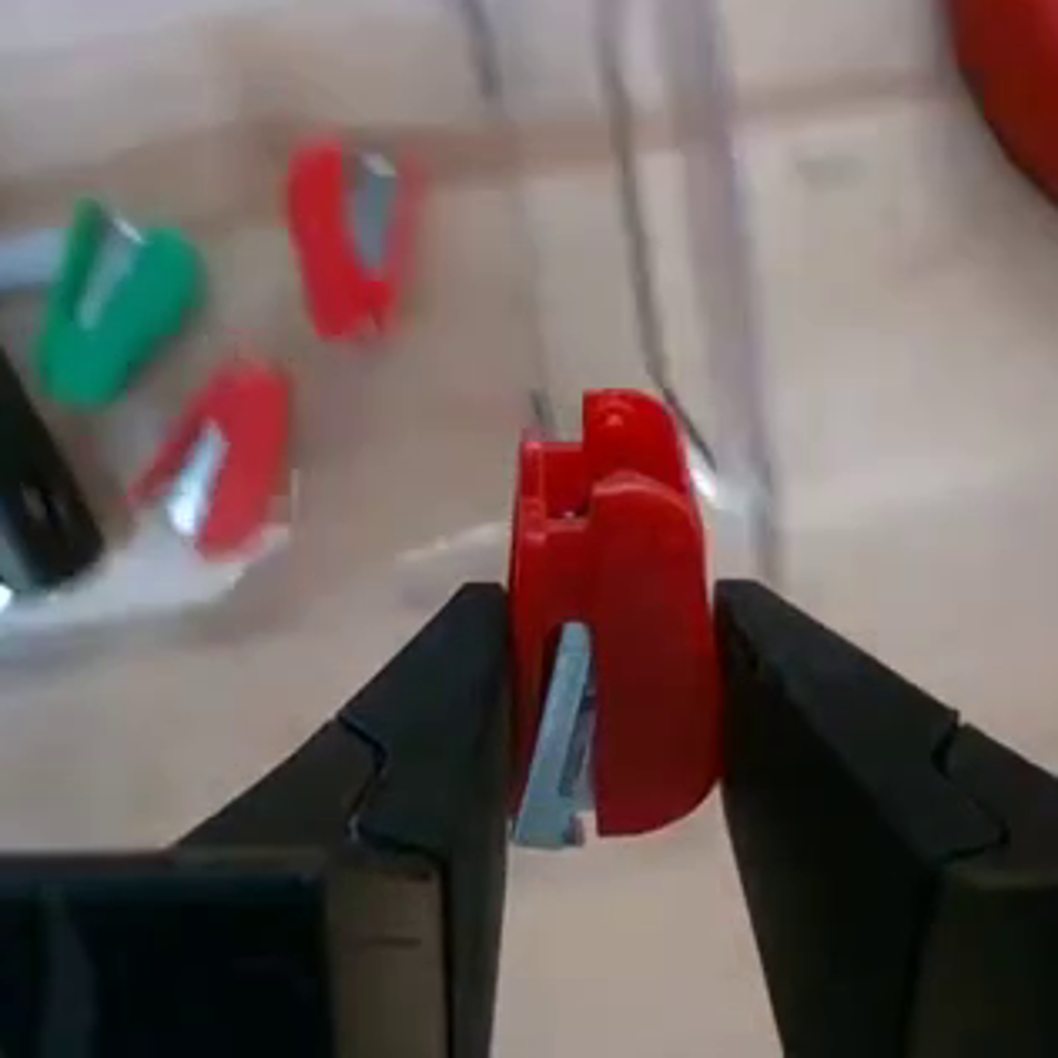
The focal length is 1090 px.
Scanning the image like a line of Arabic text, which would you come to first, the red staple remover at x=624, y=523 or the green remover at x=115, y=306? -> the red staple remover
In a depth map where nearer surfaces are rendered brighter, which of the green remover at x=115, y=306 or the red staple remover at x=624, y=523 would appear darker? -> the green remover
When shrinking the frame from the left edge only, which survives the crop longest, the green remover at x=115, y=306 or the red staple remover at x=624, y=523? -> the red staple remover
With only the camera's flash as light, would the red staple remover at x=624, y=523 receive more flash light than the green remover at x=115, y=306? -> yes
